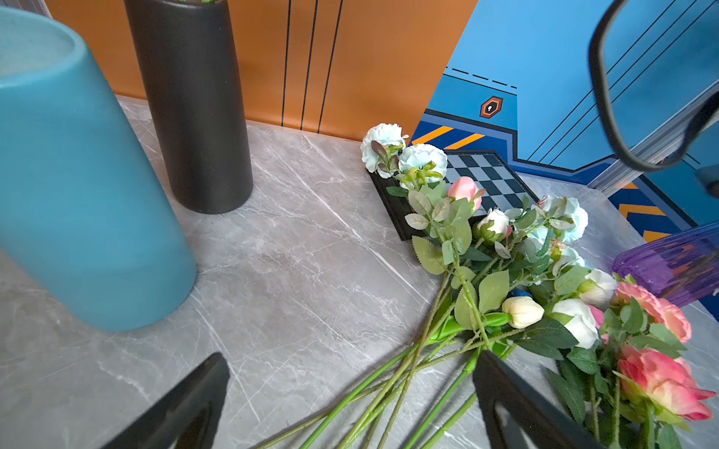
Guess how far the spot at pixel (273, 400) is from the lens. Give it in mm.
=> 237 millimetres
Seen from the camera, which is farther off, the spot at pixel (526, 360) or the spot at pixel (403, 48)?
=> The spot at pixel (403, 48)
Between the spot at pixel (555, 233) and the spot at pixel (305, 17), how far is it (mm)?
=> 512 millimetres
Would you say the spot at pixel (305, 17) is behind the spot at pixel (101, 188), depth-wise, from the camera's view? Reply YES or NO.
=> YES
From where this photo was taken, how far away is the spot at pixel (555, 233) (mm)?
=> 430 millimetres
